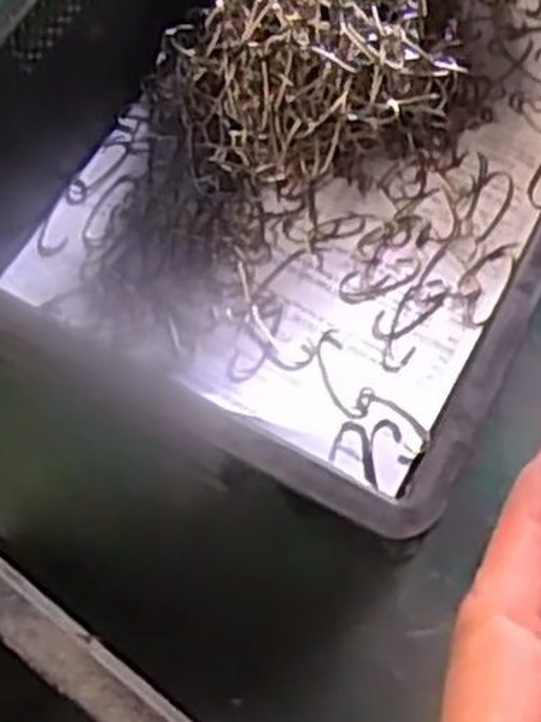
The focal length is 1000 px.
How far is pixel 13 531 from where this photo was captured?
1.474ft

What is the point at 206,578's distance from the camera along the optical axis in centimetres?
43.9

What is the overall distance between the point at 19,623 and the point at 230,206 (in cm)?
23.2

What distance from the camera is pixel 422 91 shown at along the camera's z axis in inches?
17.62

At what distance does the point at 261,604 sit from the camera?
1.436 ft

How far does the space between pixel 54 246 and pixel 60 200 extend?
24 mm

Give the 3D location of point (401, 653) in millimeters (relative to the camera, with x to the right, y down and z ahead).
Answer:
(55, 116, 433)

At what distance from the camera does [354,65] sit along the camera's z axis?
0.434 metres

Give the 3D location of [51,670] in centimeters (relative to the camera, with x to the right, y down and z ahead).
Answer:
(-6.1, 8.6, 31.8)

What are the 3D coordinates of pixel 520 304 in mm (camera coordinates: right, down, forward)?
(87, -20, 347)

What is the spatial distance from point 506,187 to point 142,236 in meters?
0.179

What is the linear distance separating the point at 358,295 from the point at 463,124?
0.350 ft

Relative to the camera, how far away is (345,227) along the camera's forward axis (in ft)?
1.584

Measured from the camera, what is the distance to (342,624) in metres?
0.436

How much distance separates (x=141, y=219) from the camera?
492 mm

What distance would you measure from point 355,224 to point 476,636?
31.4cm

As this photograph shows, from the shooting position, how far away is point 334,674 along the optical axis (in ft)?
1.419
